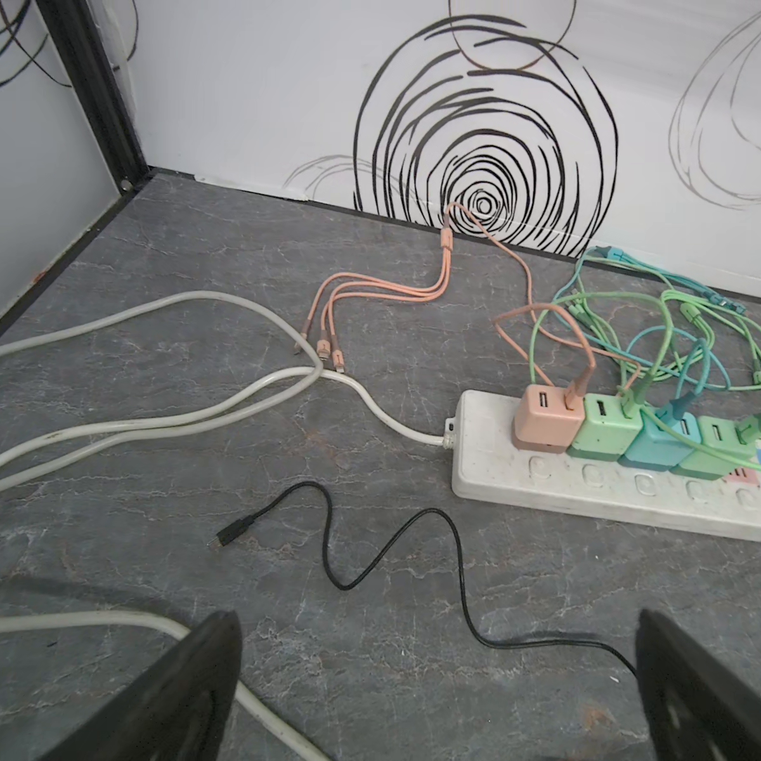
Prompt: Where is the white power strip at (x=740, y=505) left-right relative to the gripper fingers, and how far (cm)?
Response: 23.6 cm right

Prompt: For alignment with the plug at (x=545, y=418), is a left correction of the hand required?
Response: No

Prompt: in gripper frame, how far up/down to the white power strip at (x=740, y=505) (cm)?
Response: 13.5 cm down

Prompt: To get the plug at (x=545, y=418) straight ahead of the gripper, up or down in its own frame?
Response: Down

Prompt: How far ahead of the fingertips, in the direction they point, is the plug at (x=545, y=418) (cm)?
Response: 18.9 cm

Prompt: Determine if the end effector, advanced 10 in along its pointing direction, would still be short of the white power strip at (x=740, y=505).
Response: No

